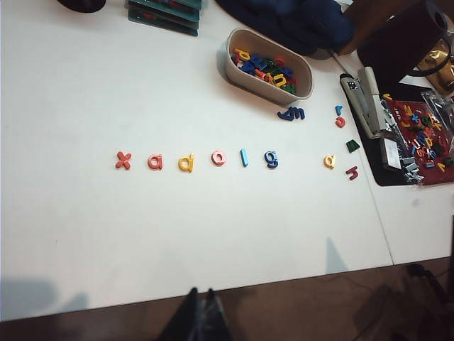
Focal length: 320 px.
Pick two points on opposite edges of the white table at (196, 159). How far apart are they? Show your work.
Real size ≈ 64.5 cm
Edge pixels: (4, 159), (367, 159)
Size in the image = 367 - 4 = 363 px
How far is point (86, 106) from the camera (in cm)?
48.0
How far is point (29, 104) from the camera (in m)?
0.45
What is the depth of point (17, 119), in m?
0.43
